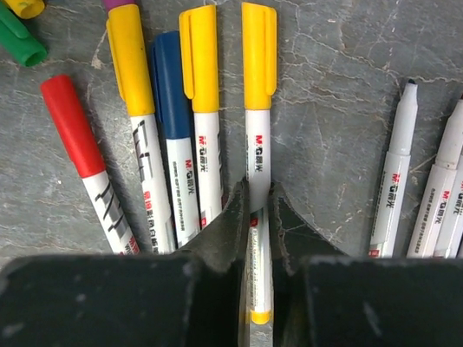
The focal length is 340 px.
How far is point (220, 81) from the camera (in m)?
0.142
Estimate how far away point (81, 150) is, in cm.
13.7
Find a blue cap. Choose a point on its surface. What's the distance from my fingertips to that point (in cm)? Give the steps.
Where the fingertips would meet: at (261, 193), depth ≈ 14.9 cm
Blue cap: at (172, 102), depth ≈ 13.4 cm
Ahead = object depth − fingertip depth = 13.4 − 14.9 = -1.5 cm
Right of the fingertips ≈ -3.5 cm
Down from the fingertips ≈ -3.8 cm
Total distance = √(ahead² + right² + down²) = √((-1.5)² + (-3.5)² + (-3.8)²) = 5.4 cm
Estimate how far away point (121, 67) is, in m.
0.131
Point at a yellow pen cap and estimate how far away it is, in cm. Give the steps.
Pixel: (258, 17)
Edges: (259, 5), (260, 109)
Apparent size = √((260 − 259)² + (109 − 5)²) = 104 px
True size ≈ 3.8 cm
Depth = focal length × true size ÷ apparent size = 340 × 3.8 ÷ 104 = 12.4 cm
